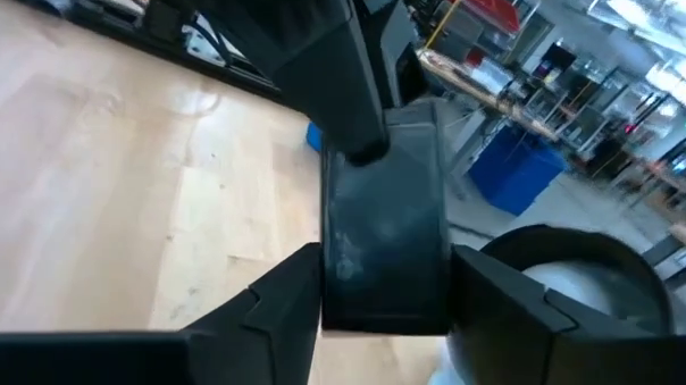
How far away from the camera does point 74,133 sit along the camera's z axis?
1.017 ft

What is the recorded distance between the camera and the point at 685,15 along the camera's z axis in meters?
4.19

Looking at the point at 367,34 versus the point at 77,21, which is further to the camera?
the point at 77,21

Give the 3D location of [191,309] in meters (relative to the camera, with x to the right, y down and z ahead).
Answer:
(-0.101, 0.078, 0.245)

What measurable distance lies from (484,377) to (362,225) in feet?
0.15

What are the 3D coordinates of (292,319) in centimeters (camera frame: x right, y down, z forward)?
(-1.0, 2.4, 7.1)

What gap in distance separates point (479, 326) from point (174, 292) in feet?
0.73

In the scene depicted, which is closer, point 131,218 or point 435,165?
point 435,165

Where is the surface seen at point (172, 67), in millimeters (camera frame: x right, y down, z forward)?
(-220, -161, 474)

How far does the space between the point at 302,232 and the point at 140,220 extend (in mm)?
142

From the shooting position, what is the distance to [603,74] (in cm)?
467.2

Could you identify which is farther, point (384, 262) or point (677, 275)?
point (677, 275)

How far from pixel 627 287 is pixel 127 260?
30.0 cm

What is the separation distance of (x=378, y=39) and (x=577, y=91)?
5849 mm

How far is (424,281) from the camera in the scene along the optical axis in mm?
93

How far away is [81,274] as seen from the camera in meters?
0.23

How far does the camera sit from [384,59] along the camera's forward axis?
0.433 ft

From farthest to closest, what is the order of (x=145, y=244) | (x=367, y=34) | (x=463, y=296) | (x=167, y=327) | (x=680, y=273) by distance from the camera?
1. (x=680, y=273)
2. (x=145, y=244)
3. (x=167, y=327)
4. (x=367, y=34)
5. (x=463, y=296)

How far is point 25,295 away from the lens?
20.3 cm

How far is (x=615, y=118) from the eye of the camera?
4.75 m

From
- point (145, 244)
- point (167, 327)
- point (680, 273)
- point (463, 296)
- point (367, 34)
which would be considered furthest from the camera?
point (680, 273)

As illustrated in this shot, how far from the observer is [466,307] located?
8.9 centimetres

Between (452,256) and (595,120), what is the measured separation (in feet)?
19.39
